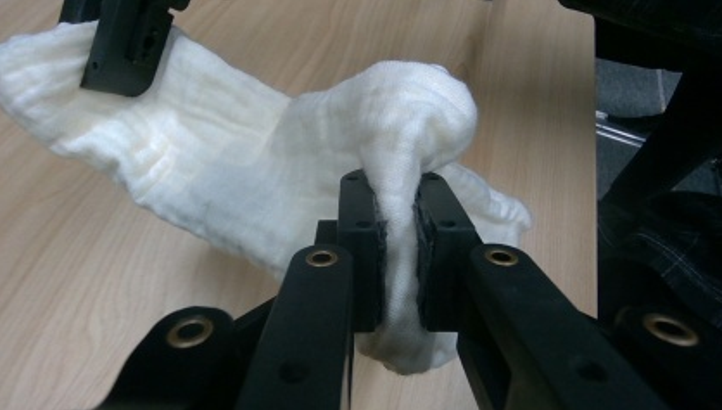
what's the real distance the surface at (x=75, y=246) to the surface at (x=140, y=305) 58mm.
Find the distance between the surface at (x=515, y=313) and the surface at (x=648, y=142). 539mm.
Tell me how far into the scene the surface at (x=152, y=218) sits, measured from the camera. 234mm.
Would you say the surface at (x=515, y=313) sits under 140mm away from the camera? Yes.
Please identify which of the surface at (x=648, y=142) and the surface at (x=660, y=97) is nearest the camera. The surface at (x=648, y=142).
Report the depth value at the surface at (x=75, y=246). 222mm.
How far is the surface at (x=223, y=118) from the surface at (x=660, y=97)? 1701mm.
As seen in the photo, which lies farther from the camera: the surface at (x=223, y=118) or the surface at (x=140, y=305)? The surface at (x=140, y=305).
